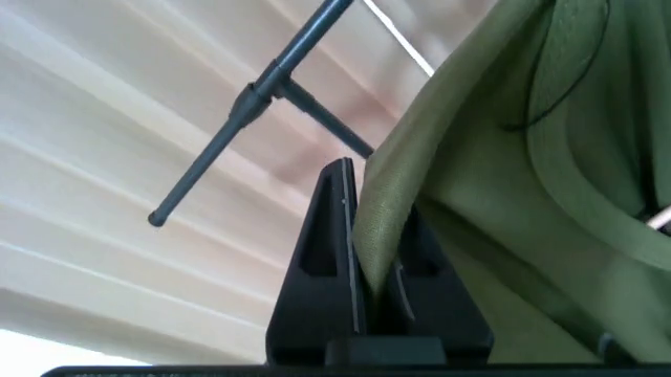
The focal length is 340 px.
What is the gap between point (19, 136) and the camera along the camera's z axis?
707 mm

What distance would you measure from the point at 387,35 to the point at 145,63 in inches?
17.63

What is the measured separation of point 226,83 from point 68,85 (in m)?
0.294

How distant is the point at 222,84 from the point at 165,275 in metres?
0.637

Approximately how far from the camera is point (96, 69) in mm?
633

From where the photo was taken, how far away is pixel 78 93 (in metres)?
0.671

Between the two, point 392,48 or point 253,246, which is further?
point 253,246

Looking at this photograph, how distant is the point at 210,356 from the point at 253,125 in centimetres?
99.0

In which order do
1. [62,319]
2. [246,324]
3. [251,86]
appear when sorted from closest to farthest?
[251,86] < [62,319] < [246,324]

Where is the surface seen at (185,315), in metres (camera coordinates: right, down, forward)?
(-0.480, 0.432, 1.152)

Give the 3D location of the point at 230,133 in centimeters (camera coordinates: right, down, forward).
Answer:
(-12.5, -6.7, 44.0)

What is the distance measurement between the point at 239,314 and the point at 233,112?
0.971 m

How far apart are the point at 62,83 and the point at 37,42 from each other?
0.077 m

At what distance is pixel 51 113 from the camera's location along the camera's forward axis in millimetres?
690

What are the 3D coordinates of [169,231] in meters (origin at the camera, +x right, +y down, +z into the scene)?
(-0.426, 0.122, 0.926)

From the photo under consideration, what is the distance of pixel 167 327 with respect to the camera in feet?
3.777

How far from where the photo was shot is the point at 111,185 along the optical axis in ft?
2.655

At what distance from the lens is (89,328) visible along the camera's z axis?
3.315 ft

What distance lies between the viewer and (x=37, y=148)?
72.9 centimetres

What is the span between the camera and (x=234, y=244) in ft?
3.263

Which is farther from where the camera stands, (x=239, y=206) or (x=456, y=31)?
(x=239, y=206)

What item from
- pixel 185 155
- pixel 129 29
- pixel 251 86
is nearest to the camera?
pixel 251 86
